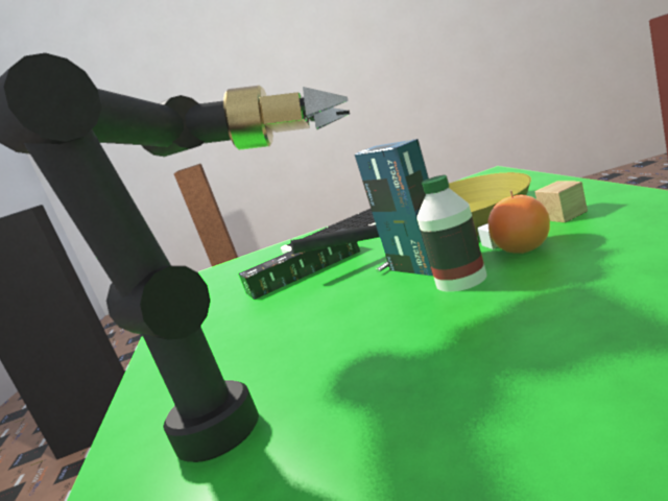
**Let me know the depth of the bottle at (450, 237). Report lengths in inches. Digits only.**
23.7

**By what amount is the spot at (388, 156) deeper than the spot at (241, 425)? Report lengths in inches. Digits only.**
7.7

**How much distance separates the camera from the box at (397, 201)? Report lengths in inches. Digits only.**
27.1

**Determine whether the cube at (563, 200) is located at a distance greater than 14in from the camera.**
yes

**I'd like to know how much farther the spot at (219, 135) is than the spot at (613, 412) from where the camera is. Report lengths in inches. Digits only.**
10.6

**Are the camera and the spot at (444, 230) separated by more than 38in?**
no

**what depth is the spot at (532, 241) at
Report lengths in inches. Digits only.**
25.1

**How much is the distance from the cube at (563, 200) to the bottle at (450, 237)? Report lengths in inches. Digits only.**
8.6

